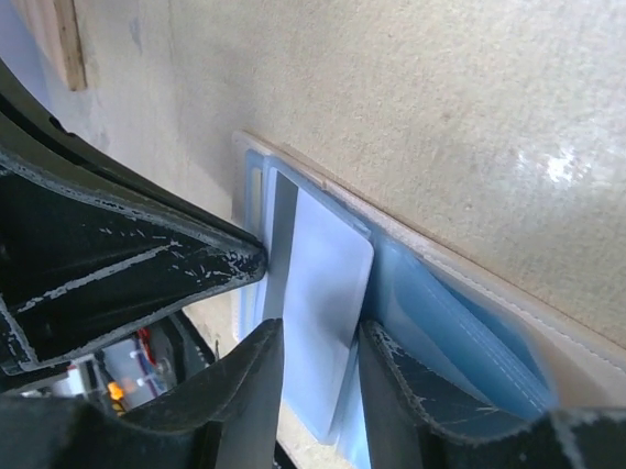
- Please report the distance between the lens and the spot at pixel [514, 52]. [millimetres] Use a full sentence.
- The camera is separated from the spot at pixel [514, 52] by 88 millimetres.
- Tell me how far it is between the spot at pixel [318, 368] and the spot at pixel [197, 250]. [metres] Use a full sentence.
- Taking depth into account, the spot at pixel [318, 368] and the spot at pixel [197, 250] are 0.060 metres apart.
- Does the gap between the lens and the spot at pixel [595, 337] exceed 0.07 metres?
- yes
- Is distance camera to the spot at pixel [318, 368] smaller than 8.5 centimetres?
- no
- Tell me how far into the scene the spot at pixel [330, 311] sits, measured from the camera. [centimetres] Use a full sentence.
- Measured from the camera, the spot at pixel [330, 311] is 15.5 centimetres away.
